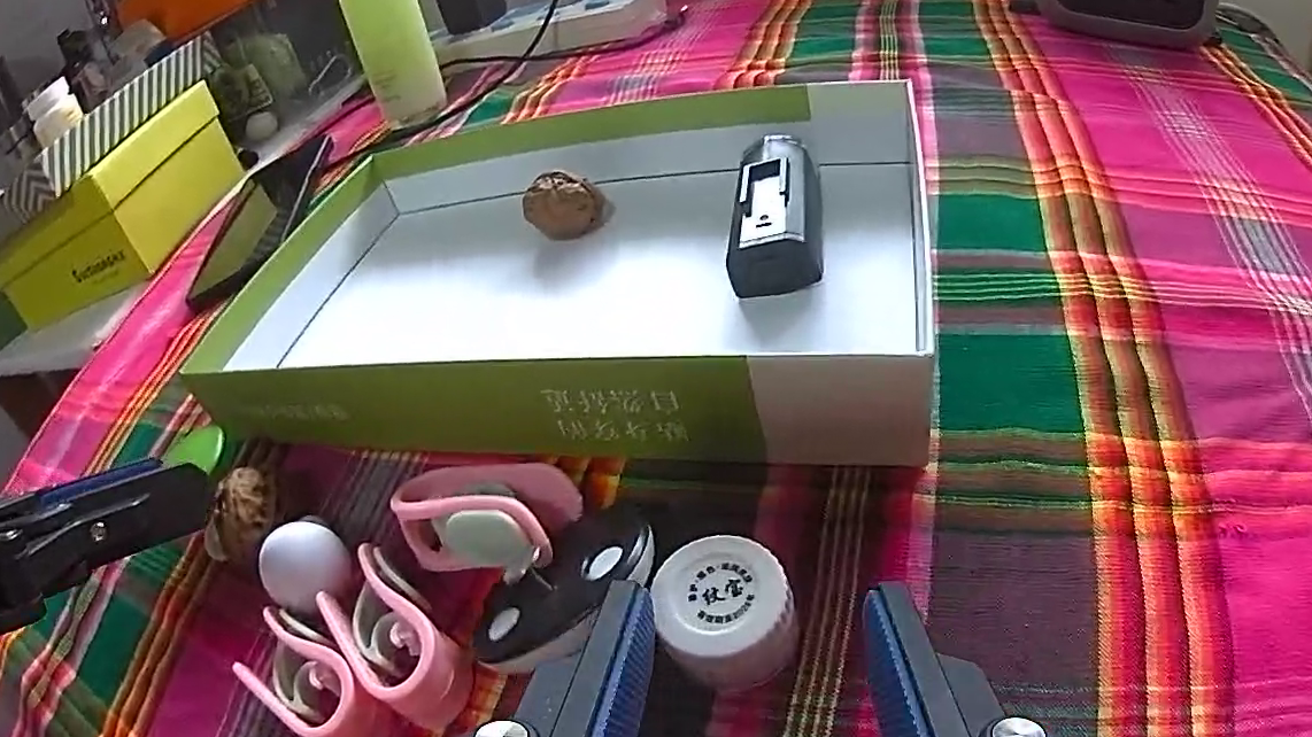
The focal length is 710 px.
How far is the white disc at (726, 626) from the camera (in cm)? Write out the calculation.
Real size ≈ 2.9 cm
Opposite edges: (712, 537), (736, 688)
Size in pixels = √((736 − 712)² + (688 − 537)²) = 153 px
Distance from the camera = focal length × real size ÷ size in pixels = 710 × 2.9 ÷ 153 = 13.5 cm
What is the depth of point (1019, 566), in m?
0.140
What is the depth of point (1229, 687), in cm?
11.1
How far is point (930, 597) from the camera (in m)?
0.139
